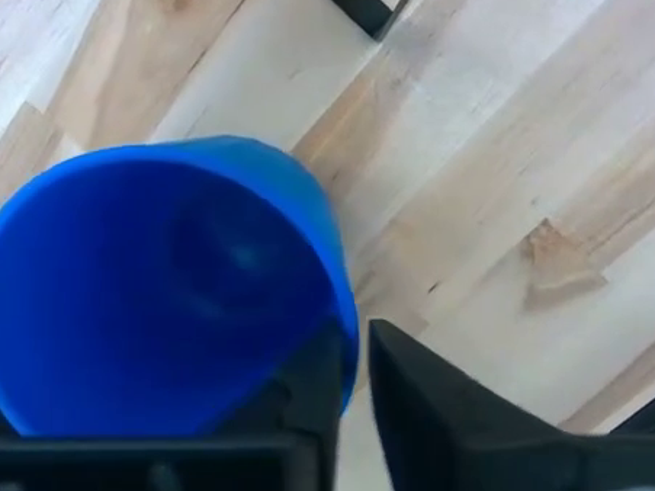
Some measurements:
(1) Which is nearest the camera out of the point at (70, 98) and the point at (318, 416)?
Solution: The point at (318, 416).
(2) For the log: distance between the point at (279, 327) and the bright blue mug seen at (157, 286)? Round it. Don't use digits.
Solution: Five centimetres.
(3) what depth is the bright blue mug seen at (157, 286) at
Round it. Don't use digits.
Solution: Seventeen centimetres.
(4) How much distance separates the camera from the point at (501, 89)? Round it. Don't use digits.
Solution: Eighteen centimetres.
